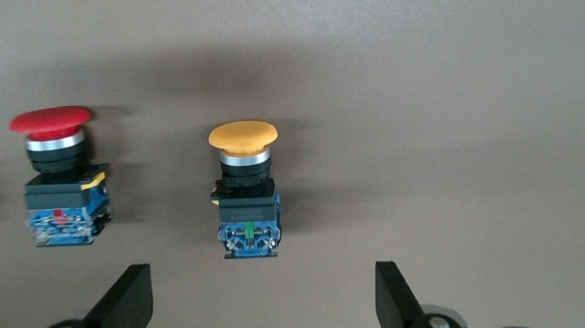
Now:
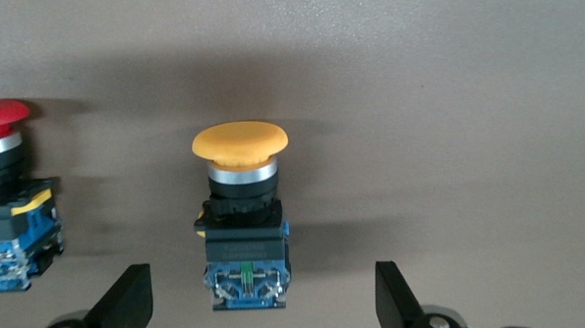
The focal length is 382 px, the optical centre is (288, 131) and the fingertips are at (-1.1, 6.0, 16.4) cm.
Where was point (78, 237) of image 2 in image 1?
[123, 207]
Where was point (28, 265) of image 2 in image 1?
[91, 226]
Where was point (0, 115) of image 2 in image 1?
[70, 119]
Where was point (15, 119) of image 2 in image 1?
[80, 122]
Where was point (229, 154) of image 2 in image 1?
[235, 145]
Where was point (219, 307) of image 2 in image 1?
[229, 256]
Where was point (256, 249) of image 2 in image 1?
[255, 213]
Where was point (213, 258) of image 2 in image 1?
[225, 220]
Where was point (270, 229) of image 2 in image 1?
[265, 198]
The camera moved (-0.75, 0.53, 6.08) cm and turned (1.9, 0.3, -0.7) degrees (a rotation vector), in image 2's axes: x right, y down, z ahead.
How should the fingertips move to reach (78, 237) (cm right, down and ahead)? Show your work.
In image 1: (123, 207)
Lens distortion: small
Without the rotation = (123, 207) rotated by (-1.9, -0.3, 0.7) degrees = (118, 218)
Parallax in x = 118 - 78 = 40 px
Pixels from centre = 118 - 288 = -170 px
Depth = (focal length × move right - pixels from centre × move ahead) / parallax = (382 × (-0.75) - (-170) × 6.08) / 40 = (-286.5 - (-1033.6)) / 40 = 747.1 / 40 = 18.7 cm
Right of the camera ≈ -10.5 cm
Down from the camera ≈ 5.2 cm
Offset = (right, down, depth) - fingertips = (-10.5, 5.2, 18.7) - (-1.1, 6.0, 16.4) = (-9.4, -0.8, 2.3) cm
Between the fingers? no
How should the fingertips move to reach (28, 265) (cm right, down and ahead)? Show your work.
In image 1: (91, 226)
Lens distortion: small
Without the rotation = (91, 226) rotated by (-1.9, -0.3, 0.7) degrees = (85, 237)
Parallax in x = 85 - 28 = 57 px
Pixels from centre = 85 - 288 = -203 px
Depth = (focal length × move right - pixels from centre × move ahead) / parallax = (382 × (-0.75) - (-203) × 6.08) / 57 = (-286.5 - (-1234.24)) / 57 = 947.74 / 57 = 16.6 cm
Right of the camera ≈ -11.5 cm
Down from the camera ≈ 5.9 cm
Offset = (right, down, depth) - fingertips = (-11.5, 5.9, 16.6) - (-1.1, 6.0, 16.4) = (-10.4, -0.1, 0.2) cm
Between the fingers? no
